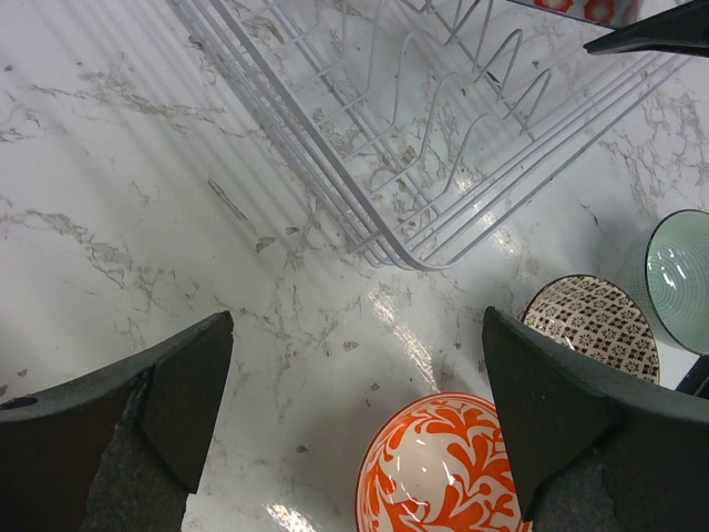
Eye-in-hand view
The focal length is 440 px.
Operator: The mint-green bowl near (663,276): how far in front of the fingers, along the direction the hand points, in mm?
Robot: 143 millimetres ahead.
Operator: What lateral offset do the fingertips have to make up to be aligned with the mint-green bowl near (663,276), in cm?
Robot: Looks like 25.6 centimetres to the right.
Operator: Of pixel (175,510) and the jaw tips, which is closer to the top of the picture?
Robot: The jaw tips are nearer the top of the picture than pixel (175,510).
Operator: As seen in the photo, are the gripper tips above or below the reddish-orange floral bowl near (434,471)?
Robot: The gripper tips appear above the reddish-orange floral bowl near (434,471) in the photo.
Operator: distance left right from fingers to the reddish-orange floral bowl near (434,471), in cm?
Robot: It's 5.1 centimetres to the right.
